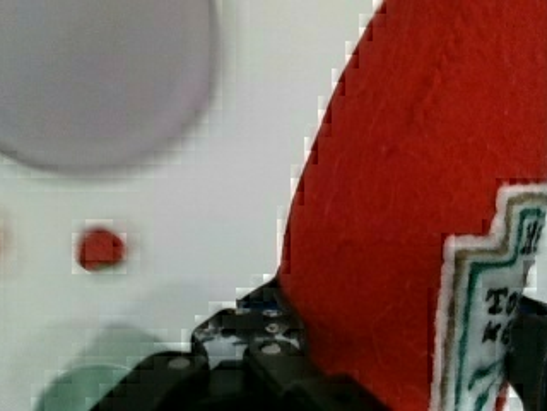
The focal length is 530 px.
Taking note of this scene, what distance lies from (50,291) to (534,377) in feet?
1.353

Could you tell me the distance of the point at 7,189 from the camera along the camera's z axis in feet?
1.488

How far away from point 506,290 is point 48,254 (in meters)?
0.413

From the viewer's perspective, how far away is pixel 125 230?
0.453 metres

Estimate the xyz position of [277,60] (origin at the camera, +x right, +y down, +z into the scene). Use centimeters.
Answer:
(0.4, -12.6, 45.7)

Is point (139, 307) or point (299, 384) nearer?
point (299, 384)

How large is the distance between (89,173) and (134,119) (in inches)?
2.39

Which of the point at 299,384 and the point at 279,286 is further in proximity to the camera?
the point at 279,286

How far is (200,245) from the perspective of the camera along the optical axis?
44.9 centimetres

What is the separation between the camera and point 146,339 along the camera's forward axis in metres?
0.446

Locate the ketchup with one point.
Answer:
(421,197)

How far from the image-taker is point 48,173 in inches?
17.91

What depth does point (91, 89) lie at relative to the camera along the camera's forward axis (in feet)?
1.469

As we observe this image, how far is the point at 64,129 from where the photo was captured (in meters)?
0.451

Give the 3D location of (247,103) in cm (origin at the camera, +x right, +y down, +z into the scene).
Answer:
(-2.3, -8.8, 45.6)

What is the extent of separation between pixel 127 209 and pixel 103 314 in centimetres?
9.0

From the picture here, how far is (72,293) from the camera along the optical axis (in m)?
0.451

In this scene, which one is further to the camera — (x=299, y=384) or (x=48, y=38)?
(x=48, y=38)
